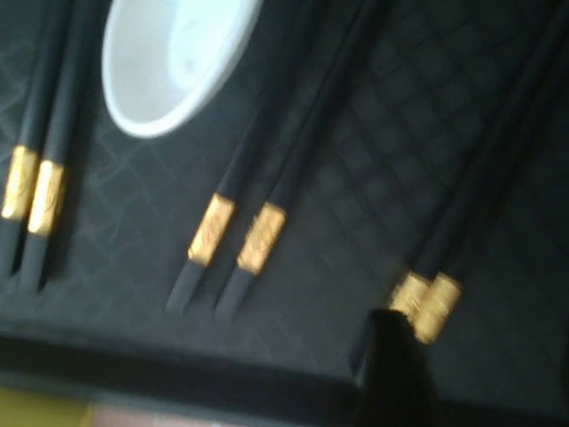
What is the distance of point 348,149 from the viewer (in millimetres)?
157

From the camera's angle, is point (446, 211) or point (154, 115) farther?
point (446, 211)

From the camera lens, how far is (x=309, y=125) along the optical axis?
15.5cm

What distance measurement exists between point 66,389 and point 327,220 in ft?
0.313

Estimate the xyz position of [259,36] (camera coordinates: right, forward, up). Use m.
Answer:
(-0.007, 0.149, 0.049)

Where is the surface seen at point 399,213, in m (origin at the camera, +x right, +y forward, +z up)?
(0.034, 0.161, 0.000)

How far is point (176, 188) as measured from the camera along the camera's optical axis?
0.522 feet

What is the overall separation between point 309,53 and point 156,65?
0.044 m

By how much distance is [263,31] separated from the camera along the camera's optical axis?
0.488 ft

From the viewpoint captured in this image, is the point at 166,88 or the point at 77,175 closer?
the point at 166,88

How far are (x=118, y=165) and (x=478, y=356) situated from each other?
12.6cm

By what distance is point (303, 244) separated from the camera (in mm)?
163

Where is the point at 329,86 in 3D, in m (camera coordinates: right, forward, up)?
(0.013, 0.153, 0.036)

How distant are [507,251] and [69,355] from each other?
13.9cm

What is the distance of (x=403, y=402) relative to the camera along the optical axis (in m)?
0.086

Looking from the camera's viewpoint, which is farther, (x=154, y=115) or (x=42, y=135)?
(x=42, y=135)

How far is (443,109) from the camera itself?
0.155 meters

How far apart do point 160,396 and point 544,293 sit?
0.122 metres

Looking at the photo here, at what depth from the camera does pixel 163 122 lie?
0.380 ft

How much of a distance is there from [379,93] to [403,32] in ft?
0.057

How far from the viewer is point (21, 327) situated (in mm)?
169
